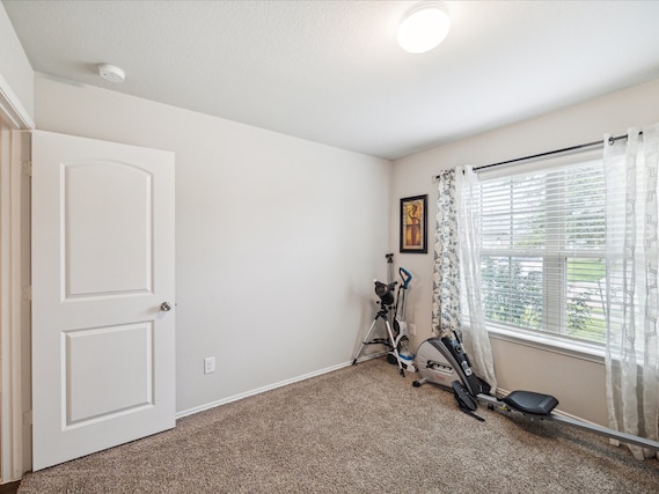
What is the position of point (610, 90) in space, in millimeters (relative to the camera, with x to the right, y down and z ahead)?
(1956, -1091, 2130)

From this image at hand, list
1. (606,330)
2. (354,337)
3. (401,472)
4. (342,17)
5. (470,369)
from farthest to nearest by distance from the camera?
(354,337) > (470,369) > (606,330) > (401,472) > (342,17)

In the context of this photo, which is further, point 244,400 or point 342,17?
point 244,400

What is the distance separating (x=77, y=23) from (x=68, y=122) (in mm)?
692

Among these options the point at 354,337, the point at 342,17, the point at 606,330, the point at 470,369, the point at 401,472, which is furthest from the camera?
the point at 354,337

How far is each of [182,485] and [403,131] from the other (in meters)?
3.13

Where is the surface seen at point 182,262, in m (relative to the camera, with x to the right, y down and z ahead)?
(-1.17, 0.12, 2.25)

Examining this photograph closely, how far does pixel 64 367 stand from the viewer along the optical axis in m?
1.70

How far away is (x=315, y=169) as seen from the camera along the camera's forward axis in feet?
10.0

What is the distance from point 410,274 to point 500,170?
4.48ft

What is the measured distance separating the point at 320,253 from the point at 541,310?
2030 millimetres

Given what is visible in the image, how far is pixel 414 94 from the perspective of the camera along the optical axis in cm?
215

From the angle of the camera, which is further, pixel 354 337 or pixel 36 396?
pixel 354 337

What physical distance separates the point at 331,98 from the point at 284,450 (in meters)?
2.49

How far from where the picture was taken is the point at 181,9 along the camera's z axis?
1341 millimetres

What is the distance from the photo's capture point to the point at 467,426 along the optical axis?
223 centimetres

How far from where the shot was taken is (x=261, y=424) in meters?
2.17

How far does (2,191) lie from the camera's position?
62.9 inches

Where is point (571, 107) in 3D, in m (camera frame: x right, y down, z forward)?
(1.86, -1.08, 2.34)

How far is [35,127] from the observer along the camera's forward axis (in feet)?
5.74

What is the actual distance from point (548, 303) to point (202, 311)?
2.87 meters

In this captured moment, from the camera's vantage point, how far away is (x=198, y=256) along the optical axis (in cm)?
232
